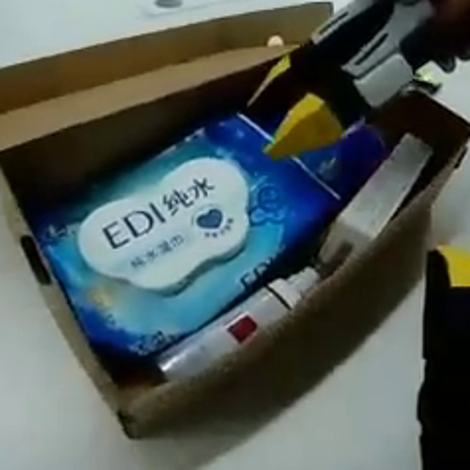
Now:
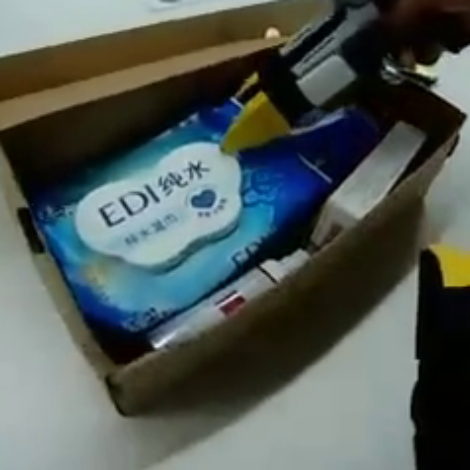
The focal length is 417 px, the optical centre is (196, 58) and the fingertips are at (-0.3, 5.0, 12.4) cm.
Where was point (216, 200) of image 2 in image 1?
[222, 220]
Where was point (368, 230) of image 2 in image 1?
[375, 249]
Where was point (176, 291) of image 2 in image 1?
[184, 313]
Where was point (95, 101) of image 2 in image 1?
[100, 118]
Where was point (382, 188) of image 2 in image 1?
[391, 205]
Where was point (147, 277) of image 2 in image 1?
[154, 299]
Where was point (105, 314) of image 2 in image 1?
[111, 338]
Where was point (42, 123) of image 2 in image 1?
[43, 142]
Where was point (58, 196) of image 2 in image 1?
[60, 216]
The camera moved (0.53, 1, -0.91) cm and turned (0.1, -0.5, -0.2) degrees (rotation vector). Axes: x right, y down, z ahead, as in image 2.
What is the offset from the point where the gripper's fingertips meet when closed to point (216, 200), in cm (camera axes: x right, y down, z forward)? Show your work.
In image 1: (222, 220)
Lens distortion: too large to triangulate
Depth by eye ≈ 23.9 cm
Right of the camera ≈ 1.2 cm
Down from the camera ≈ 8.5 cm
From the fingertips = (right, down, depth) − fingertips = (1.2, 8.5, 23.9) − (-0.3, 5.0, 12.4) = (1.5, 3.5, 11.5) cm
Is that point where the fingertips would close? no
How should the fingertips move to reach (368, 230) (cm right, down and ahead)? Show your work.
In image 1: (375, 249)
Lens distortion: too large to triangulate
Depth by eye ≈ 21.8 cm
Right of the camera ≈ 10.2 cm
Down from the camera ≈ 10.2 cm
From the fingertips = (right, down, depth) − fingertips = (10.2, 10.2, 21.8) − (-0.3, 5.0, 12.4) = (10.5, 5.2, 9.4) cm
Is that point where the fingertips would close? no
